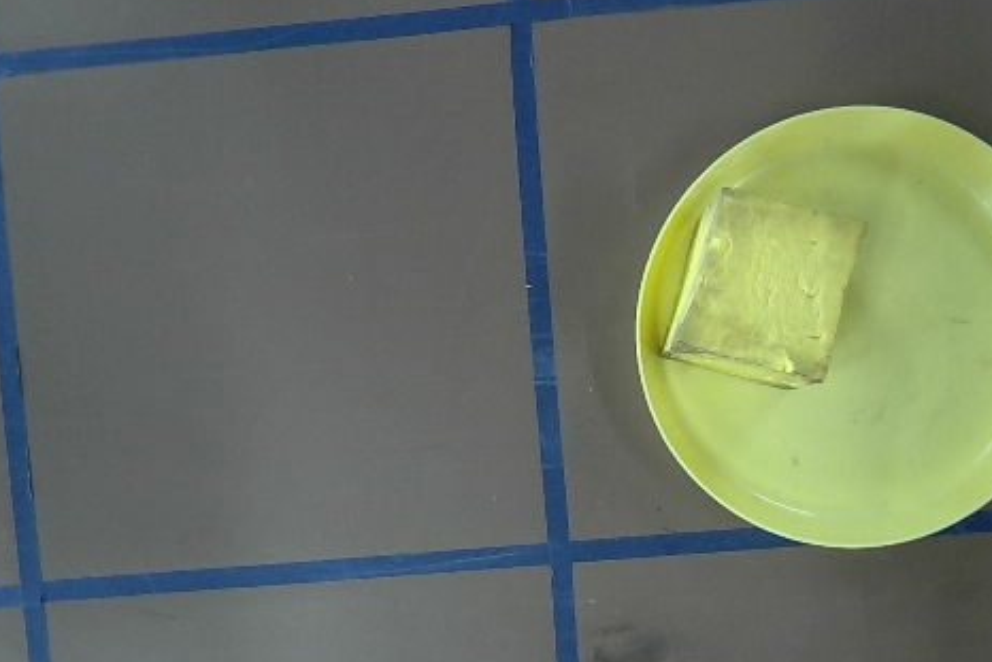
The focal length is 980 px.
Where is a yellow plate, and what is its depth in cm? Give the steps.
Location: (937, 401)
Edges: (857, 107), (857, 545)
Apparent size = 545 - 107 = 438 px
Actual size ~ 18.6 cm
Distance = focal length * actual size / apparent size = 980 * 18.6 / 438 = 41.6 cm
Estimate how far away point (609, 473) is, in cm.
44.3
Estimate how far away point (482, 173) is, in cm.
43.5
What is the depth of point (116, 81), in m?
0.439
